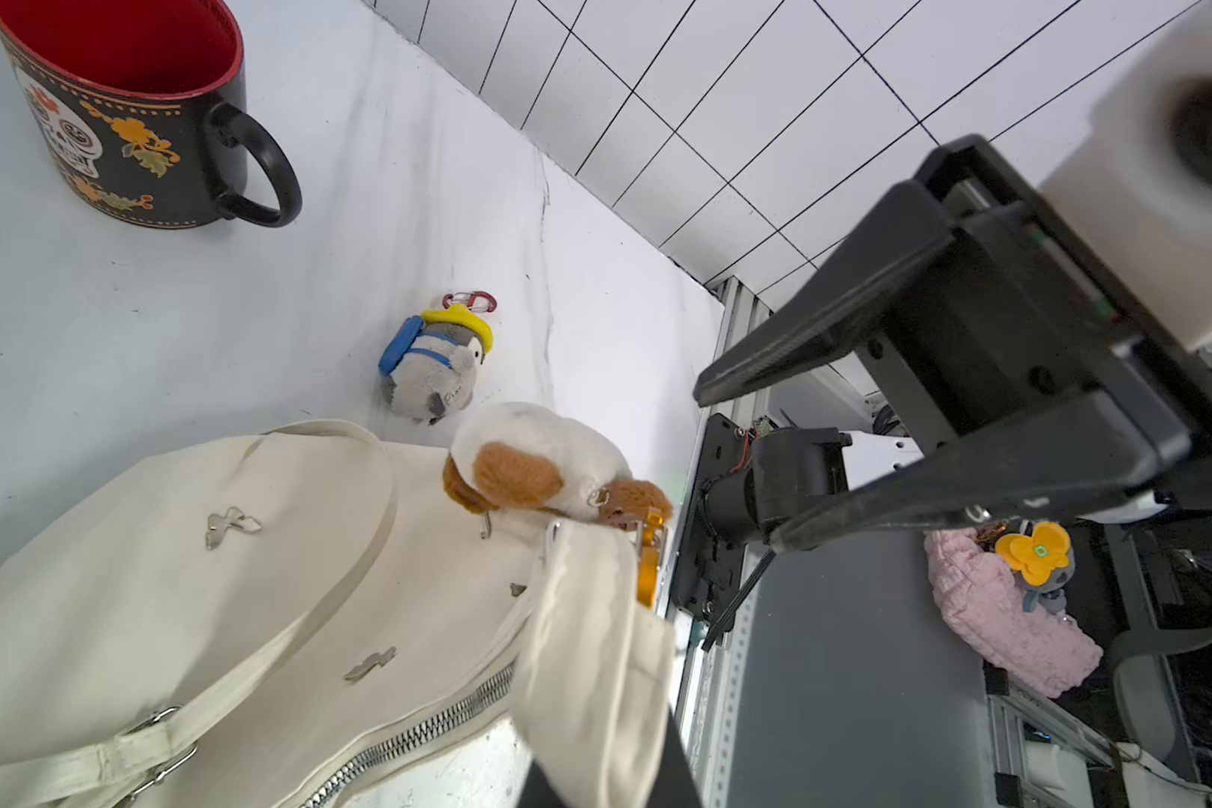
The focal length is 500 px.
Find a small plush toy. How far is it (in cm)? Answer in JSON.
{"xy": [440, 344], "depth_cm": 35.4}
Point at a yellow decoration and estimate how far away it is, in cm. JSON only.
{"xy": [1036, 557], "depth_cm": 60.4}
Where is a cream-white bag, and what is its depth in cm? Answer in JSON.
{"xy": [271, 585], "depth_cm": 26.9}
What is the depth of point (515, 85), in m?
0.55
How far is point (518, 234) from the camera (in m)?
0.50
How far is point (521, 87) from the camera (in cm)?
55.2
